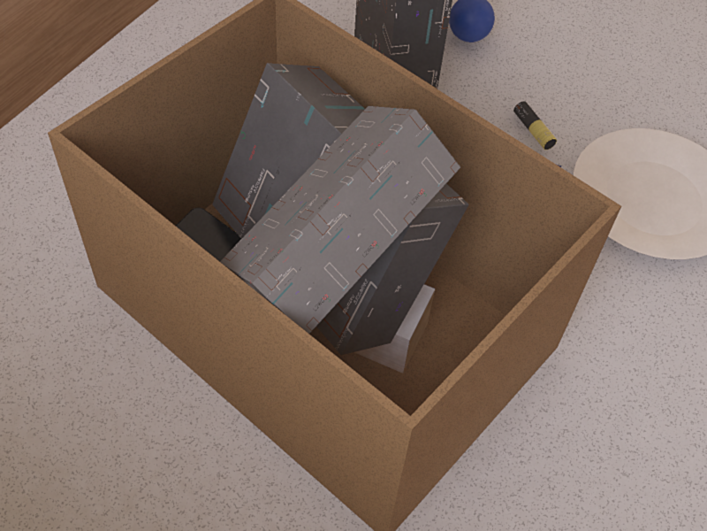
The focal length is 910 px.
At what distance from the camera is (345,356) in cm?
87.5

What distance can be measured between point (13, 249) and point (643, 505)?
0.658 m

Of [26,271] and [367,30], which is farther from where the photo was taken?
[367,30]

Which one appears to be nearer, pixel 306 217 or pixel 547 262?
pixel 306 217

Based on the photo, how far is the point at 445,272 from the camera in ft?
3.076

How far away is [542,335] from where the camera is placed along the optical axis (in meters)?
0.782

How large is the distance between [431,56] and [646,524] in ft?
1.680

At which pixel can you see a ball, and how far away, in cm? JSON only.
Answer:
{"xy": [471, 19], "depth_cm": 110.5}

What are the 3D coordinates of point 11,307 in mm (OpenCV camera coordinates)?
(-335, 41, 892)

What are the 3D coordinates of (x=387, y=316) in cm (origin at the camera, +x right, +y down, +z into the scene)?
(2.9, 4.4, 78.1)

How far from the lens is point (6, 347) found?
86.6 cm

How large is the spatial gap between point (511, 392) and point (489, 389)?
0.345 feet

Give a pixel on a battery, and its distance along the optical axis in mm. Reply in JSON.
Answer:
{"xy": [535, 125], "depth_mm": 1047}

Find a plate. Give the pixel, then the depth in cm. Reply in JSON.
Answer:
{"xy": [651, 189], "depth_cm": 101.5}

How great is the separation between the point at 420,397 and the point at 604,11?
2.064 ft

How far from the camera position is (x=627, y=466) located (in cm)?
82.6

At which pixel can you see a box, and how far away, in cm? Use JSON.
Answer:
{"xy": [343, 213], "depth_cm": 66.0}

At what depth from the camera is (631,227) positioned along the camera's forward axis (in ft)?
3.220

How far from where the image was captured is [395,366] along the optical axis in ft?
2.835

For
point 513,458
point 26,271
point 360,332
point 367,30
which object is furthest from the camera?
point 367,30

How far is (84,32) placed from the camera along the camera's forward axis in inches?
46.04
